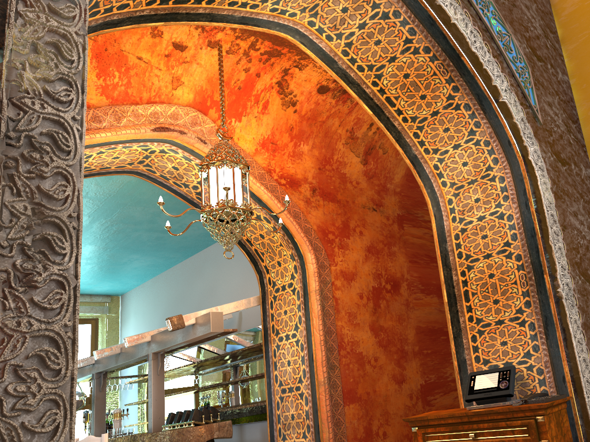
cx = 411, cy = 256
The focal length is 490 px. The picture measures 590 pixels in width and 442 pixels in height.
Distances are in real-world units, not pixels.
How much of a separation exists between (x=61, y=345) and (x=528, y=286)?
367 cm

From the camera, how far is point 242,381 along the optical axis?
8.03 meters

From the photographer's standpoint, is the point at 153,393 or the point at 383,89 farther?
the point at 153,393

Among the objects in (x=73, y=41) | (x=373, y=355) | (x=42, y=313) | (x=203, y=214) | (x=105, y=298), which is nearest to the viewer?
(x=42, y=313)

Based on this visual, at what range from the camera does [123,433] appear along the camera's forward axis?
769 cm

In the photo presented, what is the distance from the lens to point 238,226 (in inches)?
179

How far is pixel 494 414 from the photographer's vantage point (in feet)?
13.2

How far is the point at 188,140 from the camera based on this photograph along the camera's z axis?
5.54 m

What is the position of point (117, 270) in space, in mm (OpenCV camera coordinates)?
(-5972, 284, 9906)

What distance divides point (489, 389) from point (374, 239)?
382 centimetres

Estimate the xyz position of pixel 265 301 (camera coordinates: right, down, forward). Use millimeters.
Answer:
(-2101, 645, 7003)

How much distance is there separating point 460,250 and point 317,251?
2.44m

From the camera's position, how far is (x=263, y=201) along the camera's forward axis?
20.5ft

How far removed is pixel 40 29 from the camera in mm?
1534

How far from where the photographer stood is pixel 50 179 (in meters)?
1.46

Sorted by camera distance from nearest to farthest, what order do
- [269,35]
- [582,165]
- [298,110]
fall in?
[269,35] < [582,165] < [298,110]

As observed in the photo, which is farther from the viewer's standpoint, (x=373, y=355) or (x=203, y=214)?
(x=373, y=355)

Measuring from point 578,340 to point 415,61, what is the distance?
2836 millimetres

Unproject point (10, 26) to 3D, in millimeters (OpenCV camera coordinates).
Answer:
(-1234, -697, 1489)

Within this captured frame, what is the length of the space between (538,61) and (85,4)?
503 centimetres

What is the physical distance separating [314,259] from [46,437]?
5171 millimetres

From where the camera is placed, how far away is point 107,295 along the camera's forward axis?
11.6 m
